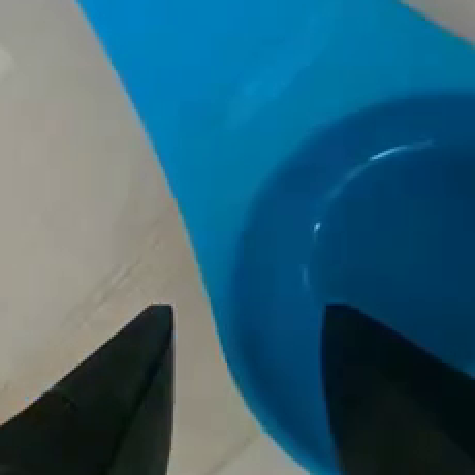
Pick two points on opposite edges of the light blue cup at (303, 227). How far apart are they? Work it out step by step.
Physical span ≈ 7.6 cm
Opposite edges: (225, 357), (429, 22)
Apparent span = √((429 − 225)² + (357 − 22)²) = 392 px
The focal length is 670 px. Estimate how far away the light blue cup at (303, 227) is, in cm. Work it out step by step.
Distance = focal length × physical span / apparent span = 670 × 7.6 / 392 = 13.0 cm
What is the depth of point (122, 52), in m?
0.137
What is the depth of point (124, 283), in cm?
14.7
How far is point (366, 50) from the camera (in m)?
0.124
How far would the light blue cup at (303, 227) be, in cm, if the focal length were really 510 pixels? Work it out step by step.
Distance = focal length × physical span / apparent span = 510 × 7.6 / 392 = 9.9 cm
